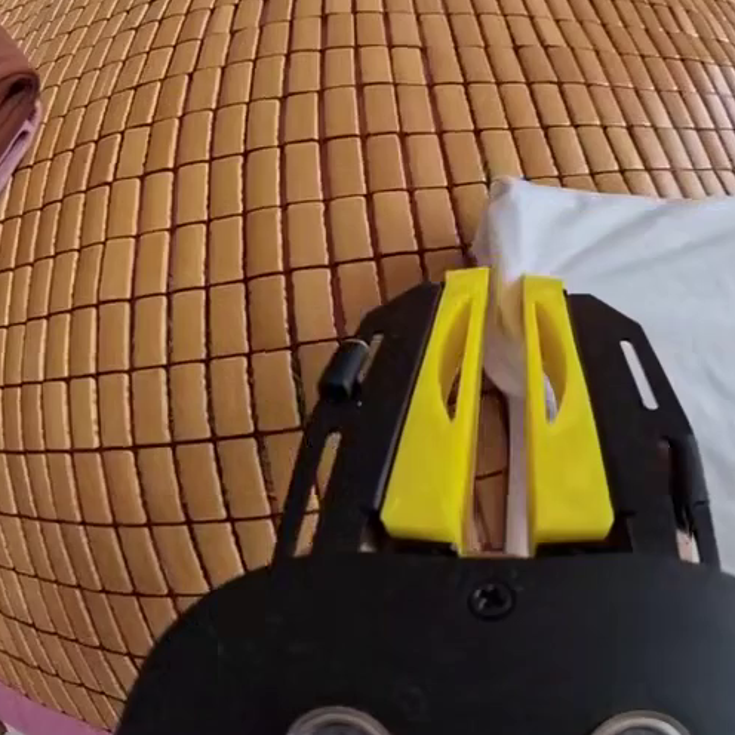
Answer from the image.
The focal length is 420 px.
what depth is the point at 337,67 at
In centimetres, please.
24.4 centimetres
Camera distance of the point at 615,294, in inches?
8.3 inches
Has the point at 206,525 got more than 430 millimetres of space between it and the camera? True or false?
False
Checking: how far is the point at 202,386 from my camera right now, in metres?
0.227 metres
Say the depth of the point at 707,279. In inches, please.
7.9 inches
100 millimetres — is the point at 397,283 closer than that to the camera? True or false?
False
